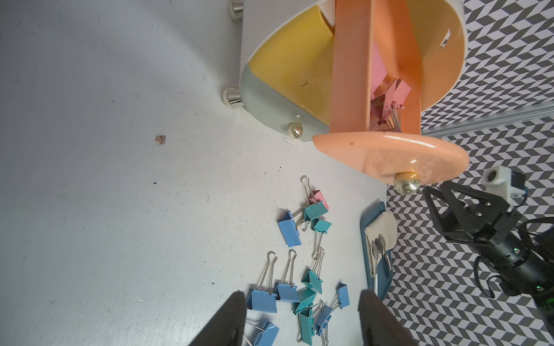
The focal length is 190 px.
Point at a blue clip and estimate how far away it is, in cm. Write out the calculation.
Location: (287, 225)
Endpoints: (283, 216), (296, 245)
Span in the image = √((296 − 283)² + (245 − 216)²) = 32 px
Actual span ≈ 5.5 cm
Depth = focal length × actual span ÷ span in the image = 190 × 5.5 ÷ 32 = 32.7 cm
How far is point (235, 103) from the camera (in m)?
0.27
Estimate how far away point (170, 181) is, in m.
0.21
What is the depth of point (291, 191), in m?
0.37
